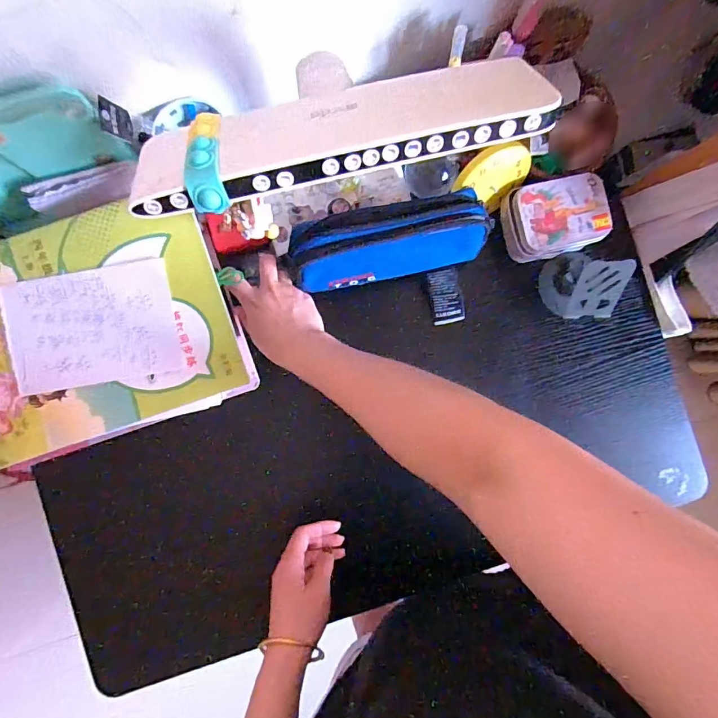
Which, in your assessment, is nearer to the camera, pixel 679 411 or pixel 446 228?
pixel 446 228

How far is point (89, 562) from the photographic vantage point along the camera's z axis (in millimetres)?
479

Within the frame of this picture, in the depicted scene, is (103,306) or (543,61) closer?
(103,306)

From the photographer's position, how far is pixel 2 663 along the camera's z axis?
129.5cm

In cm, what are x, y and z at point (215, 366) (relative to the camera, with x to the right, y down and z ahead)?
(-14.1, 0.7, 42.5)

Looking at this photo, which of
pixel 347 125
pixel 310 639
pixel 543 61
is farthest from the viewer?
pixel 543 61

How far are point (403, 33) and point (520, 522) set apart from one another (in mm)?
468

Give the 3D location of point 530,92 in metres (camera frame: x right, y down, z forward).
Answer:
(0.098, -0.152, 0.247)

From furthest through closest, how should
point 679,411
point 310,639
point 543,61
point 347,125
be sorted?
point 679,411 > point 543,61 > point 310,639 > point 347,125

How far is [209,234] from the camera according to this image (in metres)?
0.52

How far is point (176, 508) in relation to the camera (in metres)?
0.51

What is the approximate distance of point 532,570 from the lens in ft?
0.80

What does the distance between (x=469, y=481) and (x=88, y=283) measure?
391 mm

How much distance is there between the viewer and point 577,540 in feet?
0.74

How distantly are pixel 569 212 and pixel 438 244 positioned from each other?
0.16m

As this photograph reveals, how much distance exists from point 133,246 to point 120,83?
0.14 m

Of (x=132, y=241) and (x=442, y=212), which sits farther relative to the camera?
(x=442, y=212)

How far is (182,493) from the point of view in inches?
20.02

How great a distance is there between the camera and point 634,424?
1.865 ft

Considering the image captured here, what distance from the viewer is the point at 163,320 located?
0.42 m

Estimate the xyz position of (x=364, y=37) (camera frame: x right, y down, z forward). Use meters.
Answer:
(0.006, -0.324, 0.437)

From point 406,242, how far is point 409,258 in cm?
1.9

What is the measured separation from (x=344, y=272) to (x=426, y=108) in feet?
0.83
